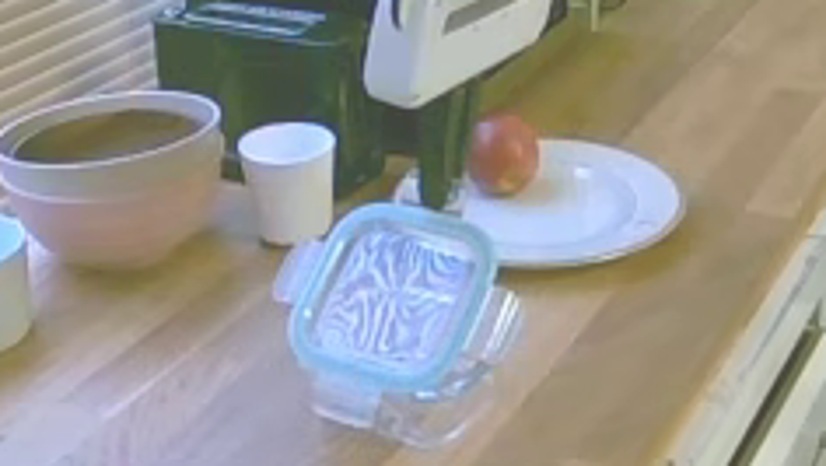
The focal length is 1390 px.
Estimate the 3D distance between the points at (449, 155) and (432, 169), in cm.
2.0
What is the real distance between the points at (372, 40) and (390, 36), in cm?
1.2
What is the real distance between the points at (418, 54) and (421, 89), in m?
0.026
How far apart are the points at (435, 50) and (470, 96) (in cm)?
9.1
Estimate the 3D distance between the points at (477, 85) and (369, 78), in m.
0.115
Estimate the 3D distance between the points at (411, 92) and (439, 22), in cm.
4.4
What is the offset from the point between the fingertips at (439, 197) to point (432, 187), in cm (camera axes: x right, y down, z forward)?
-0.5, -0.7, -1.2
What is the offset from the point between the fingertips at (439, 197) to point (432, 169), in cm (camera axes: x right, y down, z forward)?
-0.6, -1.8, -1.9
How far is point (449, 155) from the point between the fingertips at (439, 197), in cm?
4.3
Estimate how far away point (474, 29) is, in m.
0.859
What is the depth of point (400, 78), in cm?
80.9
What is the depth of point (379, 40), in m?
0.810
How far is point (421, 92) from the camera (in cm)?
82.2
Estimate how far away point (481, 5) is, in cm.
86.2
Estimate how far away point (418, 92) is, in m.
0.818
